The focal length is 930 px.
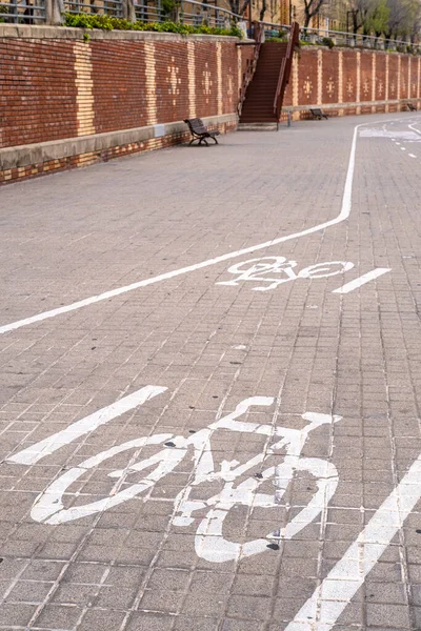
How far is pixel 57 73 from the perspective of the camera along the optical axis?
23.2 meters

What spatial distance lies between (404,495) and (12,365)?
339cm

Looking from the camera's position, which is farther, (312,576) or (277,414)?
(277,414)

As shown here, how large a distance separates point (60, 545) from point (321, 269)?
6.67 metres

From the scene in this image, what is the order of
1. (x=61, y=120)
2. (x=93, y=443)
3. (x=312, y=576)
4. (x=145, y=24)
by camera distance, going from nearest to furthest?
(x=312, y=576) → (x=93, y=443) → (x=61, y=120) → (x=145, y=24)

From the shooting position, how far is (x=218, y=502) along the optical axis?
4.50 metres

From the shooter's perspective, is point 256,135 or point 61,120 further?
point 256,135

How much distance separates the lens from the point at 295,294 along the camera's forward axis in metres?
9.12

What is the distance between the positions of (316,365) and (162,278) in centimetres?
355

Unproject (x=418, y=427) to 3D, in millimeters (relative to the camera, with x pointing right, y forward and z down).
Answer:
(1221, 5438, 658)

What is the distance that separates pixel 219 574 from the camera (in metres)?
3.81

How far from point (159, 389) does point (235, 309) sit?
8.04 ft

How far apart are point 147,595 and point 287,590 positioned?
0.56m

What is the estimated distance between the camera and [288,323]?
8.00m

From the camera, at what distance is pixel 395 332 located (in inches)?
300

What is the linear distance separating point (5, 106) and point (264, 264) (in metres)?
11.6

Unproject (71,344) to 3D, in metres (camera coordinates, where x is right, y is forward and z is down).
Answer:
(-1.12, 7.43, 0.23)

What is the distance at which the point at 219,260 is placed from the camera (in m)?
11.0

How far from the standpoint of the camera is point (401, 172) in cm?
2191

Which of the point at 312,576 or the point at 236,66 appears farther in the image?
the point at 236,66

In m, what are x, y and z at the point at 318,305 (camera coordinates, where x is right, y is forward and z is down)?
(1.01, 8.64, -0.09)

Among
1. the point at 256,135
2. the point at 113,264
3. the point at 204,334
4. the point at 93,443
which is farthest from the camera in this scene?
the point at 256,135

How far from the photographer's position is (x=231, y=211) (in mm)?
15164
